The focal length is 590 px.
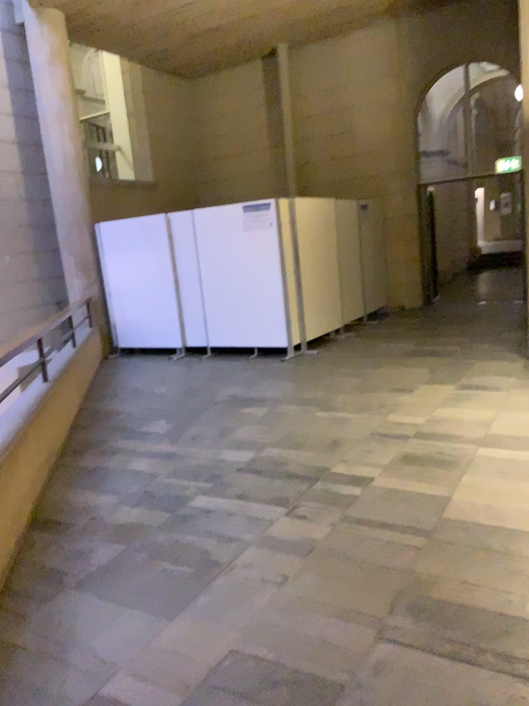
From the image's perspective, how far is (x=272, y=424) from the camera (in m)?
4.69

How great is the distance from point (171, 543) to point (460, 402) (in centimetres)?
274

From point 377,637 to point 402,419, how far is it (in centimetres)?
251

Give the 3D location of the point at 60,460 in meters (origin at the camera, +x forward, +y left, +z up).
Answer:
(4.36, 1.50, -0.85)

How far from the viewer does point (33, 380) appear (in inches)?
188

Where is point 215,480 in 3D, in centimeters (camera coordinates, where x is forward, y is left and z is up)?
(372, 31, -85)

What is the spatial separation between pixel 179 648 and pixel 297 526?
98 centimetres

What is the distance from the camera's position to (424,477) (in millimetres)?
3455

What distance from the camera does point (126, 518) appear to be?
3.28 meters

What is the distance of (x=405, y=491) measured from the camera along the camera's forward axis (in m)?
3.30

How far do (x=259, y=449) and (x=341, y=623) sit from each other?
6.61 feet

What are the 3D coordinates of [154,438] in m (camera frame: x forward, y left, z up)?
(4.66, 0.86, -0.74)

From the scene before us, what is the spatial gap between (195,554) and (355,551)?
0.76m

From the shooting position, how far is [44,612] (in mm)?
2459

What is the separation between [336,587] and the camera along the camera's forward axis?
8.05ft

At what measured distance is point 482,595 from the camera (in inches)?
90.9

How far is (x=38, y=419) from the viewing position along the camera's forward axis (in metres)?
3.95

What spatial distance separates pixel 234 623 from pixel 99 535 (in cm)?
112
